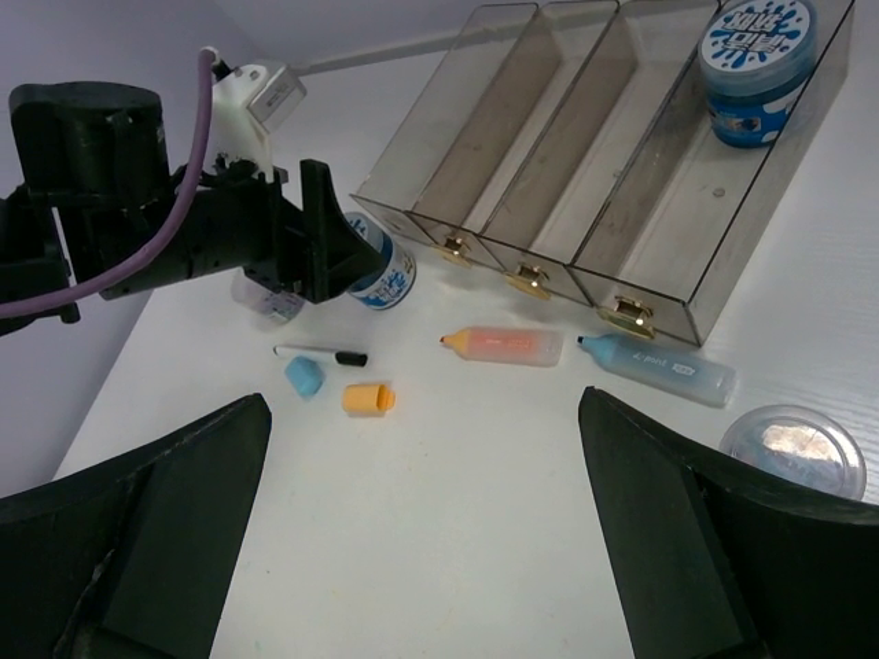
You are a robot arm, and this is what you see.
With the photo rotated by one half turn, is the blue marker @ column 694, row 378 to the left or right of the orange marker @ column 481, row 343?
left
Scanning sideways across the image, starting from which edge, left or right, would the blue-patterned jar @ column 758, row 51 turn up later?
left
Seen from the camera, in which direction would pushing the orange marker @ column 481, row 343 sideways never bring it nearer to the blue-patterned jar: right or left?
left
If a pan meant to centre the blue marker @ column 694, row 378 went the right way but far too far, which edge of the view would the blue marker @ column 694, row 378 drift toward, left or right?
left
